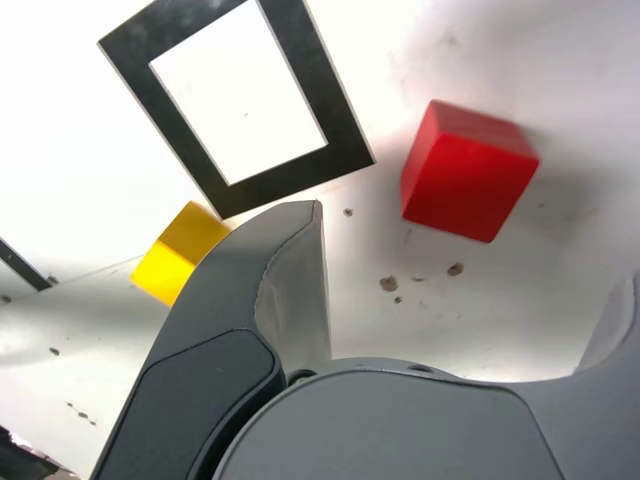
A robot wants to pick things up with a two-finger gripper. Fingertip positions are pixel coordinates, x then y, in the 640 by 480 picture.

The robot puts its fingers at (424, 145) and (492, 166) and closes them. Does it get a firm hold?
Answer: No

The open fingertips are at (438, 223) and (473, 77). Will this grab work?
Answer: Yes

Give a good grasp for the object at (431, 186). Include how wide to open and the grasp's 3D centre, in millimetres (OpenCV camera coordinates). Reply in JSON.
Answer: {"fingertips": [[390, 219], [522, 71]], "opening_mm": 86, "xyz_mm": [59, -38, 175]}

